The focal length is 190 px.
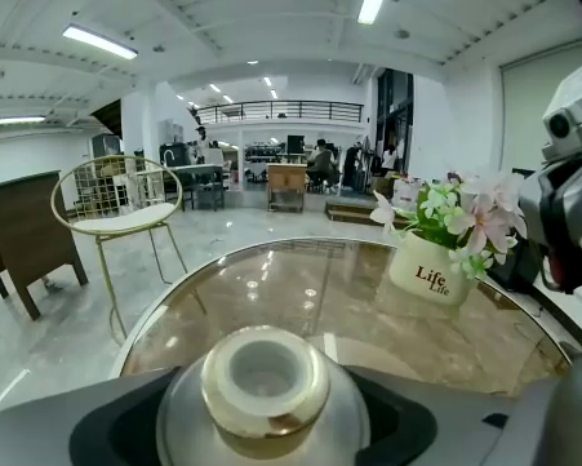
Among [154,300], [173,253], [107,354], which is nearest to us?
[107,354]

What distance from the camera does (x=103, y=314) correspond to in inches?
25.32

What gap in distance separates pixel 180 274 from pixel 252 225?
1378 millimetres

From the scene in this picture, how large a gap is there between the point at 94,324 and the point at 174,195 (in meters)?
3.563

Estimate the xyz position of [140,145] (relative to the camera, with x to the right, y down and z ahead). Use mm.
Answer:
(-3300, -2176, 3580)

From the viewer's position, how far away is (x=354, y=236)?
228.0 centimetres

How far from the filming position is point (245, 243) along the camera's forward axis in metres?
1.786

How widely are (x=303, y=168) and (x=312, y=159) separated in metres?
1.084

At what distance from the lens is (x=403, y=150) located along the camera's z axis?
496.2cm

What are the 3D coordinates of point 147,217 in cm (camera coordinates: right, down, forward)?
(-54.5, -8.0, 63.8)

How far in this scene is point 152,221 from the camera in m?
0.593

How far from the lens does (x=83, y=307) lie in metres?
0.645

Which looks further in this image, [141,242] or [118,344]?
[141,242]

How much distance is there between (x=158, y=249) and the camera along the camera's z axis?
148.5 cm

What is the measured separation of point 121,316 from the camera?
660mm

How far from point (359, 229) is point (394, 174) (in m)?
2.898

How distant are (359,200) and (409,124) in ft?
10.405

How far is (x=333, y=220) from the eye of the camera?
9.926 ft

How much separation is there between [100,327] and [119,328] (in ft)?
0.374

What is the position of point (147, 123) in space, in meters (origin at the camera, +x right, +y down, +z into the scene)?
(-2.698, -2.333, 3.103)

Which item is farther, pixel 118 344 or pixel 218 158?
pixel 218 158

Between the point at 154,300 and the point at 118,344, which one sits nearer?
the point at 118,344

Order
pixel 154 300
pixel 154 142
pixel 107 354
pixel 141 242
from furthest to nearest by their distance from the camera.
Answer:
pixel 154 142 → pixel 141 242 → pixel 154 300 → pixel 107 354
